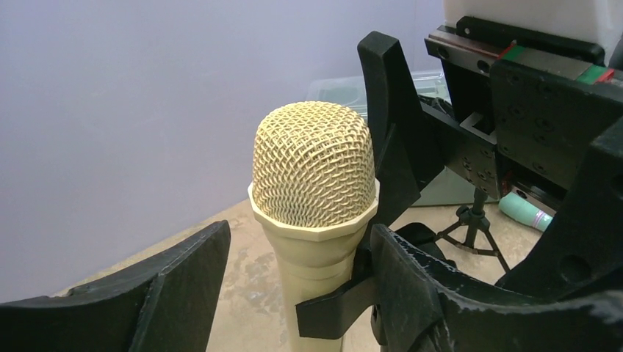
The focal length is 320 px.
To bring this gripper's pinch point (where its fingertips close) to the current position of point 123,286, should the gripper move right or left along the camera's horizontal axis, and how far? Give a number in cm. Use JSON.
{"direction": "left", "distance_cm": 3.8}

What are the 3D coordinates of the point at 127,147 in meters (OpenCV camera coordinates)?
(-0.326, -0.052, 0.546)

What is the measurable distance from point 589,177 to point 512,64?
0.138 feet

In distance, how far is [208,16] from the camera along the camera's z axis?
0.531 m

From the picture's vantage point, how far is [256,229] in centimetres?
63.8

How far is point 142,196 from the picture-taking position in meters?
0.594

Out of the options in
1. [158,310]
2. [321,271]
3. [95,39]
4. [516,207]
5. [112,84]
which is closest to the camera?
[158,310]

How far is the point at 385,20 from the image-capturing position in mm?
736

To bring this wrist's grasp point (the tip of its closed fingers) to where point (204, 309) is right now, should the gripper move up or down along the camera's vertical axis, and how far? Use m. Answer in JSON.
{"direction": "down", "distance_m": 0.021}

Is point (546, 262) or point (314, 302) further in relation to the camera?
point (314, 302)

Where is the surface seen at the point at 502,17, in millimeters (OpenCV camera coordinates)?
(64, -55, 107)

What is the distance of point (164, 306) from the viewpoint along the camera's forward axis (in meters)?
0.079

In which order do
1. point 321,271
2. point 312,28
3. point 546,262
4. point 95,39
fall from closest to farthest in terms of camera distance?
point 546,262
point 321,271
point 95,39
point 312,28

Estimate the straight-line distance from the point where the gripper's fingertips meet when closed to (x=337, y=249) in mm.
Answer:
34

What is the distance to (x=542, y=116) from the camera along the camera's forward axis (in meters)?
0.102

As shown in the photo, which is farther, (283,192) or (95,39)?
(95,39)

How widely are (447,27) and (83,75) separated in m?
0.537

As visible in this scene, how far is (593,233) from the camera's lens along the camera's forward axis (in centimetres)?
8.5

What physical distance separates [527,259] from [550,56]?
0.065 meters

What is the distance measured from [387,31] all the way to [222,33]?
0.403 metres

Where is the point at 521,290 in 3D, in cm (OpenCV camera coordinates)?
(7.0, 3.9, 10.7)

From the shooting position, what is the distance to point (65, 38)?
0.444 meters

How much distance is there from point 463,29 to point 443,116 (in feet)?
0.155

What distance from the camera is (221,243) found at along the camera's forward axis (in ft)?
0.423

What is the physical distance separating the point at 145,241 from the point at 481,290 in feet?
2.235

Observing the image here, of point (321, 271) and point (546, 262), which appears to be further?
point (321, 271)

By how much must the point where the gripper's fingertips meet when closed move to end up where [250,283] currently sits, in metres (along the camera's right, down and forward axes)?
(-0.103, 0.154, 0.384)
